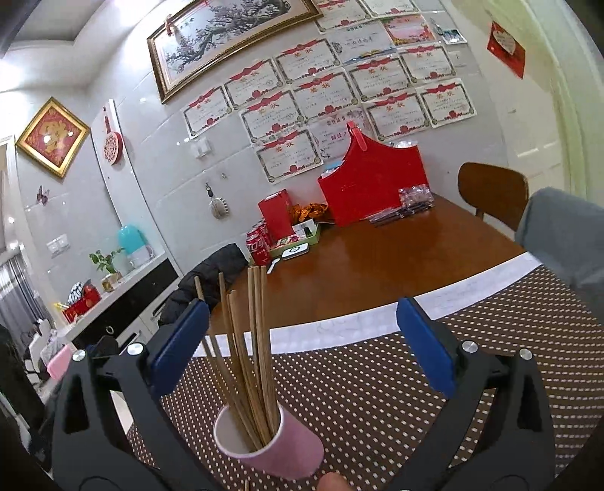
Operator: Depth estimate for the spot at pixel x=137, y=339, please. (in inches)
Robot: Depth: 34.8 inches.
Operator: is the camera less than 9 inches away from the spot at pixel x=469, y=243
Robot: no
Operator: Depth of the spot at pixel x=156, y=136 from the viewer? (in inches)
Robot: Its depth is about 41.9 inches.
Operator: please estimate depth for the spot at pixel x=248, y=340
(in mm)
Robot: It's roughly 445 millimetres from the lens.
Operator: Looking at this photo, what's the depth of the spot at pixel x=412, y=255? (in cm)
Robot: Around 50.3 centimetres.
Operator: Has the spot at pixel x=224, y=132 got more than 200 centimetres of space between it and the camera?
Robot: no
